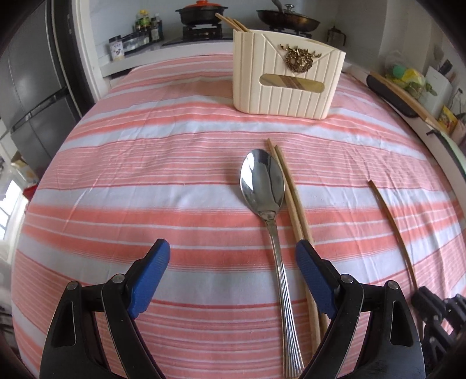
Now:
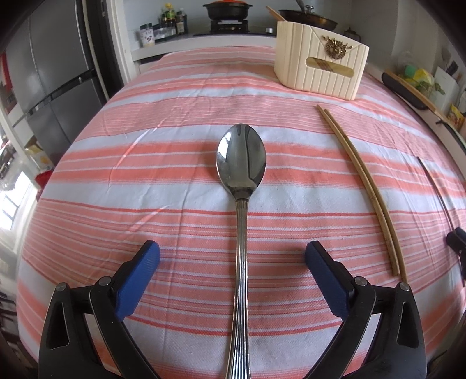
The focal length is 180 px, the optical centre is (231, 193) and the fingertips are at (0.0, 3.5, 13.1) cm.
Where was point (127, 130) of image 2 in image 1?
[72, 185]
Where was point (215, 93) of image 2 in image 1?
[154, 132]
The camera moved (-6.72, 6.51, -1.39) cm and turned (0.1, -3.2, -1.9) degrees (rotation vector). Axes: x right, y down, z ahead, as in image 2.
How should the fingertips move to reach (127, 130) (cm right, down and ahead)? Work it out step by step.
In image 1: (72, 185)
Lens distortion: too large to triangulate
Estimated depth ~ 19.4 cm
Right of the camera ~ -13.4 cm
Down from the camera ~ -8.0 cm
From the fingertips = (right, down, depth) - fingertips = (-13.4, -8.0, 19.4) - (0.0, 3.5, 13.1) = (-13.4, -11.5, 6.3) cm
Between the fingers? no
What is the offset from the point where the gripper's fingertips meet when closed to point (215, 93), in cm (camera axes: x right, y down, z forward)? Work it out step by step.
In image 1: (154, 132)
Lens distortion: too large to triangulate
Estimated depth ~ 24.0 cm
Right of the camera ~ -2.4 cm
Down from the camera ~ -14.9 cm
From the fingertips = (right, down, depth) - fingertips = (-2.4, -14.9, 24.0) - (0.0, 3.5, 13.1) = (-2.4, -18.4, 10.9) cm
Between the fingers? no
